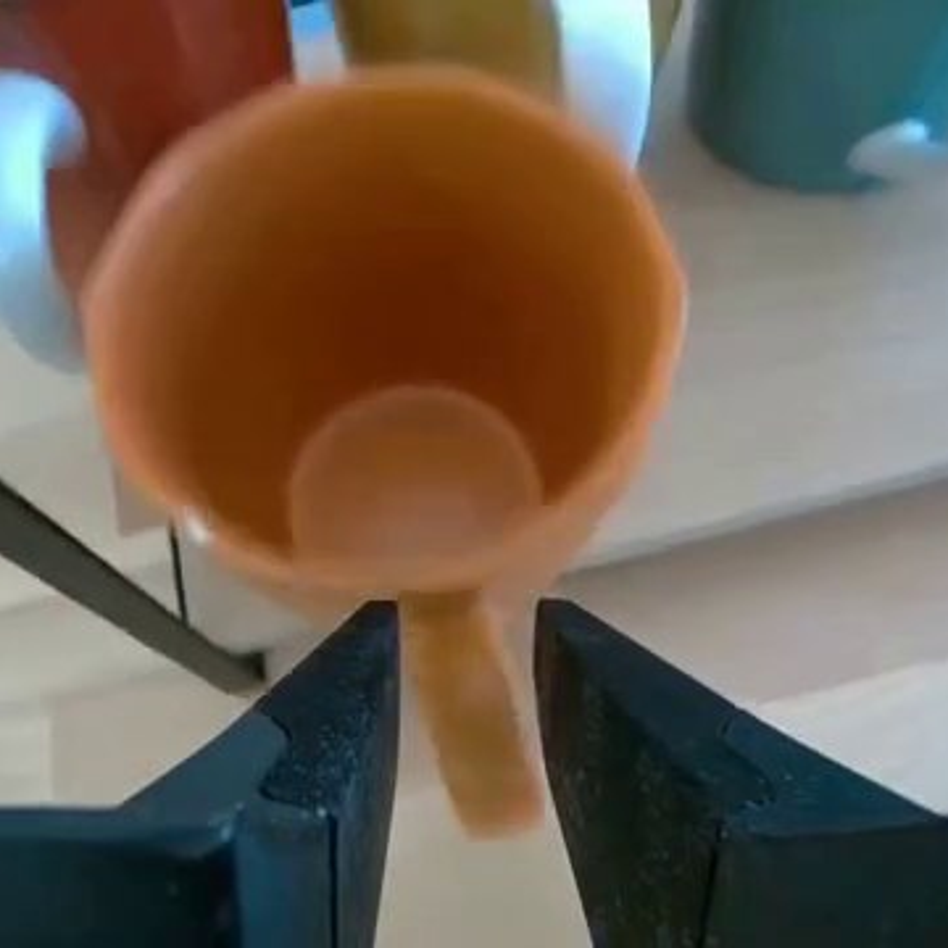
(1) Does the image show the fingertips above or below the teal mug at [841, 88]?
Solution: below
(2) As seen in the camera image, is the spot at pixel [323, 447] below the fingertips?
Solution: no
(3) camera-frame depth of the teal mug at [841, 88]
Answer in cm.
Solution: roughly 21.0 cm
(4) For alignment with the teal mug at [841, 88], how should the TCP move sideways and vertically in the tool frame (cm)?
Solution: right by 10.3 cm, up by 7.6 cm
